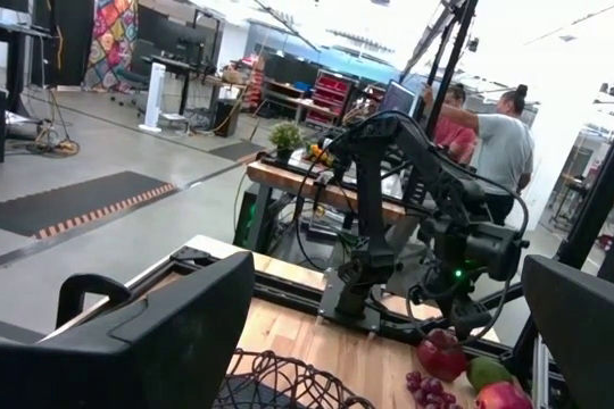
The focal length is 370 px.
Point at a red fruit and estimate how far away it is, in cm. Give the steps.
Location: (442, 359)
Endpoints: (429, 340), (458, 375)
Apparent size = sqrt((458 - 429)^2 + (375 - 340)^2) = 45 px
True size ≈ 7.6 cm
Distance = focal length * true size / apparent size = 370 * 7.6 / 45 = 62.5 cm
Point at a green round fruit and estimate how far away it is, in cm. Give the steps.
Location: (488, 373)
Endpoints: (467, 378), (503, 366)
Apparent size = sqrt((503 - 467)^2 + (378 - 366)^2) = 38 px
True size ≈ 6.7 cm
Distance = focal length * true size / apparent size = 370 * 6.7 / 38 = 65.2 cm
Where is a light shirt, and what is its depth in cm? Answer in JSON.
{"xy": [503, 152], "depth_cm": 230.0}
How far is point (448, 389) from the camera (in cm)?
63.8
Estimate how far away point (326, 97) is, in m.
5.388
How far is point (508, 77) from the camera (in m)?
5.044
